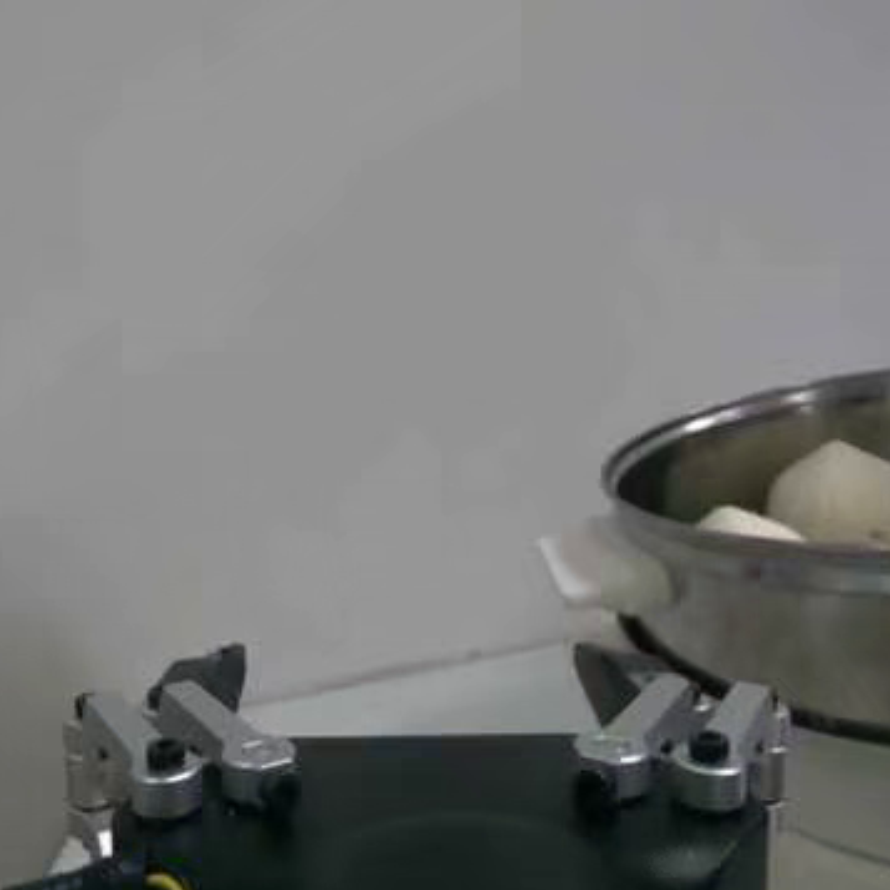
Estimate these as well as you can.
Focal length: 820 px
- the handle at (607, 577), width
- Side to side, the width of the handle at (607, 577) is about 42 millimeters.
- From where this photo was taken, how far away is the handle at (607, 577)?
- The estimated depth of the handle at (607, 577) from the camera is 354 millimeters.
